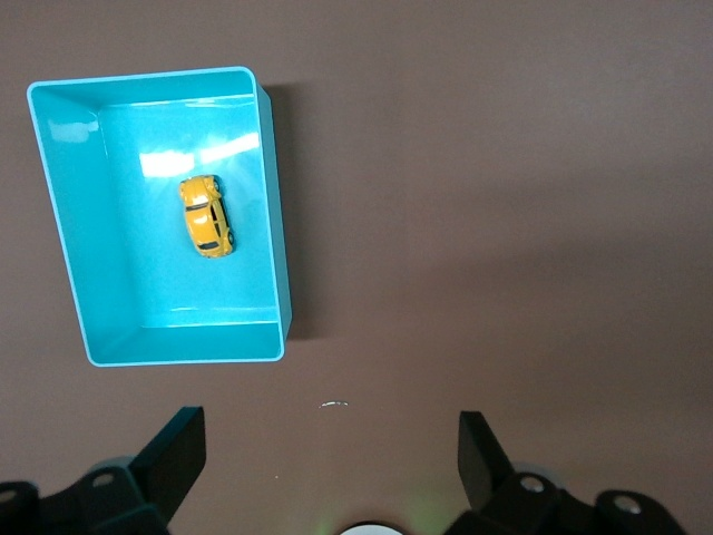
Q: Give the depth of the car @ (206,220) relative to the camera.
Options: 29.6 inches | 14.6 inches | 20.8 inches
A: 20.8 inches
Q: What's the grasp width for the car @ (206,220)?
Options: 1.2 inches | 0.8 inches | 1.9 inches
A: 1.9 inches
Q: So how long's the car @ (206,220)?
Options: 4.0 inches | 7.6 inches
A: 4.0 inches
